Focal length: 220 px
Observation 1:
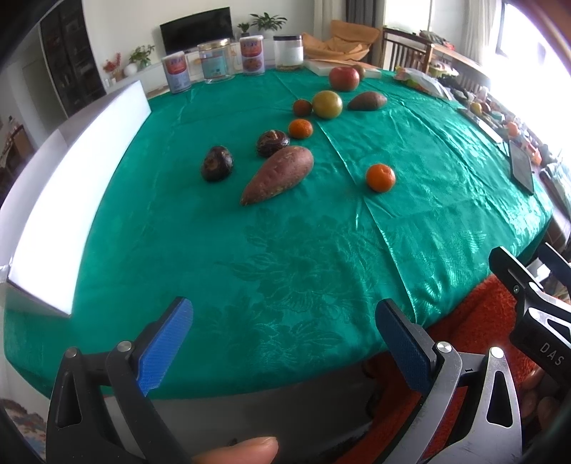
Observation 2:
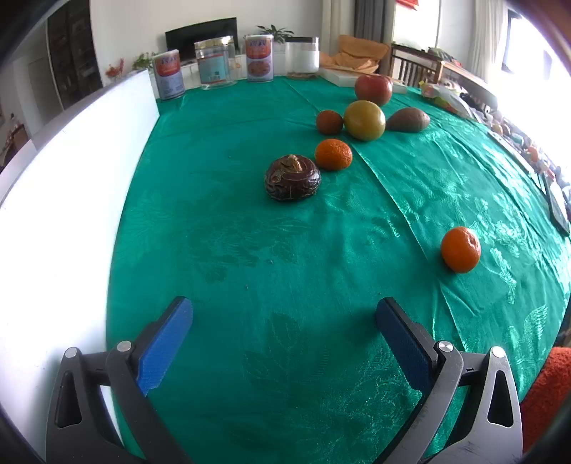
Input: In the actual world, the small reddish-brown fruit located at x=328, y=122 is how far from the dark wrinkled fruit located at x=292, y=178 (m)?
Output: 0.120 metres
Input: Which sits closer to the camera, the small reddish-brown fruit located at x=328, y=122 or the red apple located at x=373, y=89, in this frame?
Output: the small reddish-brown fruit
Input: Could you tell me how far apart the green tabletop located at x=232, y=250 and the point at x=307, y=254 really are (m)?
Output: 0.048 metres
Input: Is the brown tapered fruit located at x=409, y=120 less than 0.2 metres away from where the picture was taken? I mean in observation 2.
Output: no
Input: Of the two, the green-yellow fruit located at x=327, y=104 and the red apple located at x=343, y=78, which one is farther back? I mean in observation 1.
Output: the red apple
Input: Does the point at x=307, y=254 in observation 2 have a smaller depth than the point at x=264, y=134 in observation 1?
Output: yes
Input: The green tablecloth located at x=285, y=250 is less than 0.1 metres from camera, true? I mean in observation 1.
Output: no
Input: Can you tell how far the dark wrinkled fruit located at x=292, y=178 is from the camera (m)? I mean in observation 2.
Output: 0.152 metres
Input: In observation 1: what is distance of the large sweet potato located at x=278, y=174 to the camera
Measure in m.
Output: 0.203 metres
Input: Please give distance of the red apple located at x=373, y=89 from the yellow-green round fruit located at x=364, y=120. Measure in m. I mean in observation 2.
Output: 0.163 metres
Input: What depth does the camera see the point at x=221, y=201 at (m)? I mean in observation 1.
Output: 0.228 metres
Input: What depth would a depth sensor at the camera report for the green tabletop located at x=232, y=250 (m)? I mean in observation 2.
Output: 0.138 metres
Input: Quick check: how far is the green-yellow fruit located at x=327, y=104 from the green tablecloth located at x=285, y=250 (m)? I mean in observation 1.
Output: 0.248 metres
